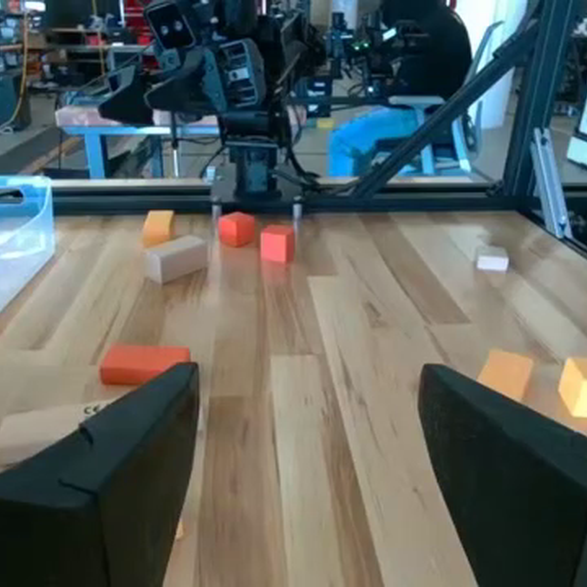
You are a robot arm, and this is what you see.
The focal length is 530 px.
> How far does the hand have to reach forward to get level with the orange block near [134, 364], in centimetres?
About 23.3 centimetres.
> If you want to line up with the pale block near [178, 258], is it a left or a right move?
Left.
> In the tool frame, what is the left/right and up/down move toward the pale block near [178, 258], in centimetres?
Left 10.2 centimetres, down 8.4 centimetres.
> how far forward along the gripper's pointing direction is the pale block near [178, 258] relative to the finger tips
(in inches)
About 15.8 inches.
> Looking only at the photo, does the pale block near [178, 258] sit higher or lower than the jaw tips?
Higher.
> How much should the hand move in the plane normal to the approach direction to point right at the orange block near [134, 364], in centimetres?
Left 10.6 centimetres, down 11.3 centimetres.
